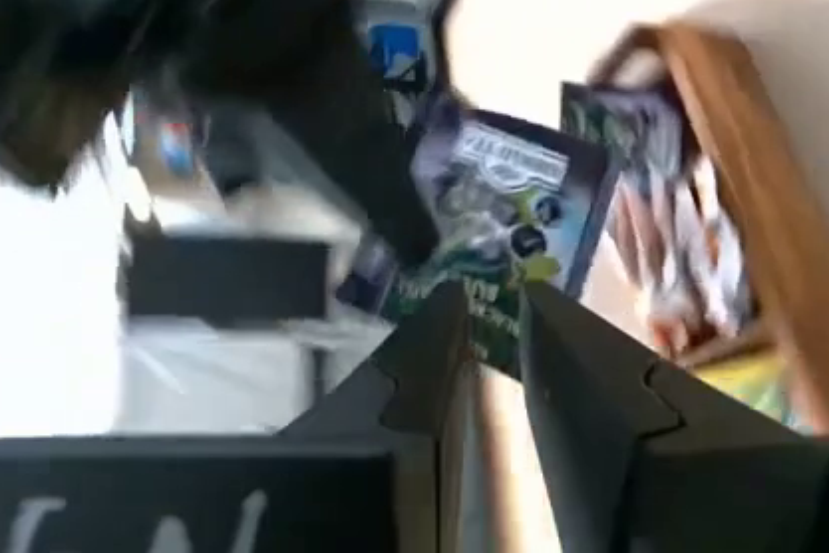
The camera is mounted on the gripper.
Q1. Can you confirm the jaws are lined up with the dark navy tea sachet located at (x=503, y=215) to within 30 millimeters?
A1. yep

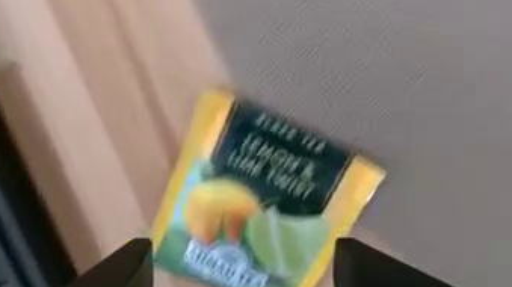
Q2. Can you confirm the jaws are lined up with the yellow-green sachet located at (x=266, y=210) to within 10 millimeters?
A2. nope

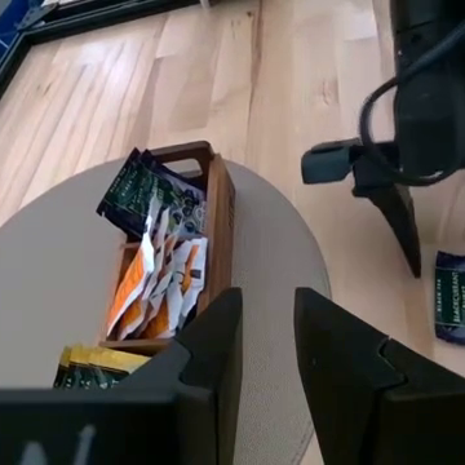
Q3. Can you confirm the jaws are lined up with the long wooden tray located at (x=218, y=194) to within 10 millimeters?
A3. nope

